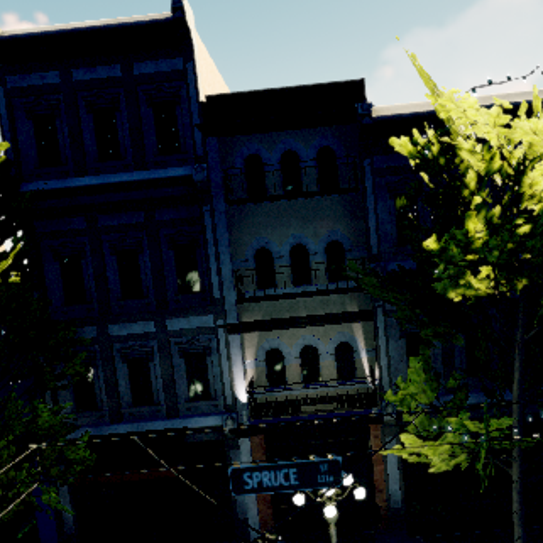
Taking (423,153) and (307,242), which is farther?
(307,242)

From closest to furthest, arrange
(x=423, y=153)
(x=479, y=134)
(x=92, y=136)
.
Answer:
1. (x=479, y=134)
2. (x=423, y=153)
3. (x=92, y=136)

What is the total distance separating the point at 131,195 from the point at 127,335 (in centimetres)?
379

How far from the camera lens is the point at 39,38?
47.9ft

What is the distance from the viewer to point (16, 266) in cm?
1235

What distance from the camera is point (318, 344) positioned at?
1487cm

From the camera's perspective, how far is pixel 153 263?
1523 cm

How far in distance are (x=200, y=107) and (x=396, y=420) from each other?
9.75 m

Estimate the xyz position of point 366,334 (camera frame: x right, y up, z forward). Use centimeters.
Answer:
(265, -176, 1476)

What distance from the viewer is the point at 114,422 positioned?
15218 mm

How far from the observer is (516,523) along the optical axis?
11165 mm

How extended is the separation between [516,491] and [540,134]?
7.82 meters

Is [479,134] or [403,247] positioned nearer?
[479,134]

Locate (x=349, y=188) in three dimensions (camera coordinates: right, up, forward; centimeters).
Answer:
(193, 199, 1328)

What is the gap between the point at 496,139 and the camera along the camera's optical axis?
25.8 feet

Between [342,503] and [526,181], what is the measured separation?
10.7 meters

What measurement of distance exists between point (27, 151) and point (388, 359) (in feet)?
36.6

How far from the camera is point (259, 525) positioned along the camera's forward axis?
48.8 ft

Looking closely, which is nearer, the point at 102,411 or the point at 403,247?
the point at 403,247

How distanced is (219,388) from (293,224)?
5.01 meters

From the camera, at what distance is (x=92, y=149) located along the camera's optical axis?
1506cm

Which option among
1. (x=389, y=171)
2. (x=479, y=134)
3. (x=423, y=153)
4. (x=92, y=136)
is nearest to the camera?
(x=479, y=134)

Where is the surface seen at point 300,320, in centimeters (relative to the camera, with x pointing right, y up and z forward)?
(82, -137, 1470)
